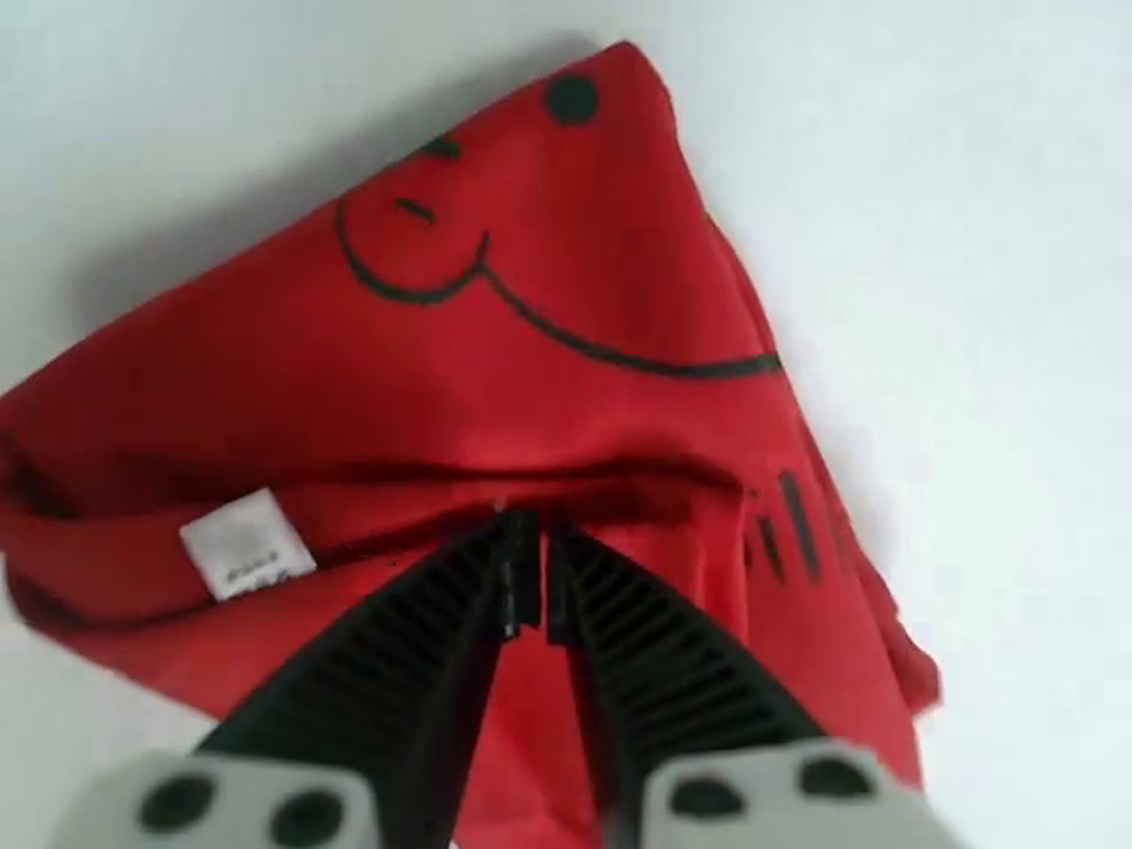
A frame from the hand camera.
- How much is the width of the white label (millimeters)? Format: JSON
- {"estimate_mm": 18}
